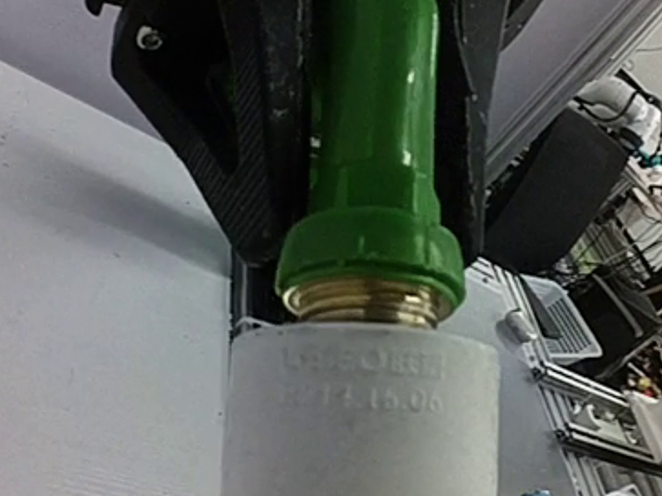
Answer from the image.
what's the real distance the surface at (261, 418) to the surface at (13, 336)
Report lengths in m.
0.460

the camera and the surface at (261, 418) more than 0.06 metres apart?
yes

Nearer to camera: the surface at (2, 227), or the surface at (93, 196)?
surface at (2, 227)

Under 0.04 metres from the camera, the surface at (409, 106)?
no

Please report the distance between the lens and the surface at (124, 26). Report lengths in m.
0.133

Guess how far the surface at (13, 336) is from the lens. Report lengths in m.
0.455

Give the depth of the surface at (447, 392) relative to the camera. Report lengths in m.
0.072

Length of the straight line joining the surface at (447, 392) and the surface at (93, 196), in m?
0.614

